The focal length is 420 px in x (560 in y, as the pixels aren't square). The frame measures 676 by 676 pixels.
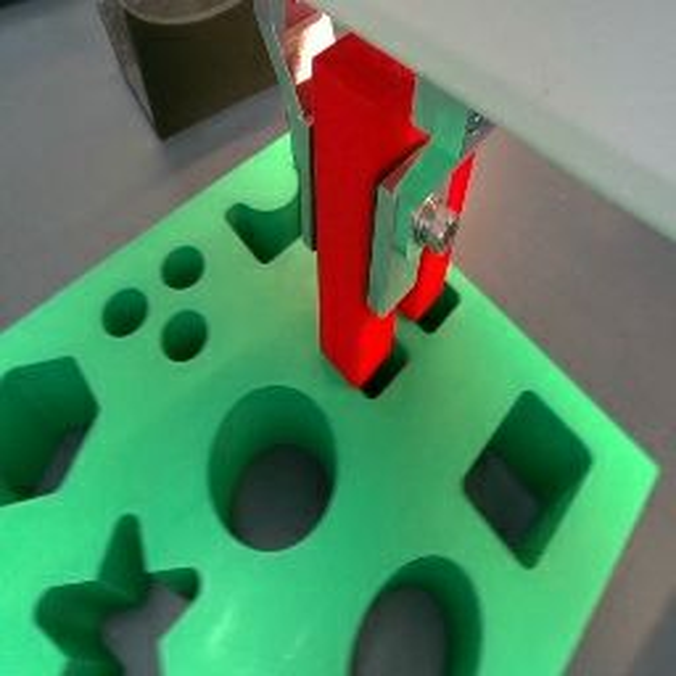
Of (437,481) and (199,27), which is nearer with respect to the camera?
(437,481)

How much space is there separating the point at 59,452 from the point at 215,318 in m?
0.104

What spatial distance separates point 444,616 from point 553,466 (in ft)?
0.240

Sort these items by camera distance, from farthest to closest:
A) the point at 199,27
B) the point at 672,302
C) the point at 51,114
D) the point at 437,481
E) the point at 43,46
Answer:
the point at 43,46 → the point at 51,114 → the point at 199,27 → the point at 672,302 → the point at 437,481

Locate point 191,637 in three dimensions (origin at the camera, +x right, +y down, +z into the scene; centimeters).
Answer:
(-4.7, 7.6, 14.0)

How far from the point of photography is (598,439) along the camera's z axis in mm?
175

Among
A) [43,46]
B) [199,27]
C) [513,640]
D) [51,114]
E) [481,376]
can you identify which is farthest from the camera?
[43,46]

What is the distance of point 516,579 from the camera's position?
0.151m

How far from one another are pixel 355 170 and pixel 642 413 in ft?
0.722

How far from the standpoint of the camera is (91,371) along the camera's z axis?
181 millimetres

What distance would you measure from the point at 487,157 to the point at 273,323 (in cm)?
22.6

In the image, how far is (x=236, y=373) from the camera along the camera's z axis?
0.183 meters

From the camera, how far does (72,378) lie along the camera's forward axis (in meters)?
0.195

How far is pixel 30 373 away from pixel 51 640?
0.090 m

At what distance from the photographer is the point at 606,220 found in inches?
11.84

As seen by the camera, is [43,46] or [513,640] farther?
[43,46]

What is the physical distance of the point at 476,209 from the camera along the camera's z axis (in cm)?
30.2

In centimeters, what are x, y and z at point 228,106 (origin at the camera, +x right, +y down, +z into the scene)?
(-8.5, -14.7, 34.5)

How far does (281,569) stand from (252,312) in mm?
88

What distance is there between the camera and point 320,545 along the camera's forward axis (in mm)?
154

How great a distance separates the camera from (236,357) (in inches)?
7.34

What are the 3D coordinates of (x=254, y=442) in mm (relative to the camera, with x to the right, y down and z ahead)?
(-38, 38, 207)

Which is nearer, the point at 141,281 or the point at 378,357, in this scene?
the point at 378,357
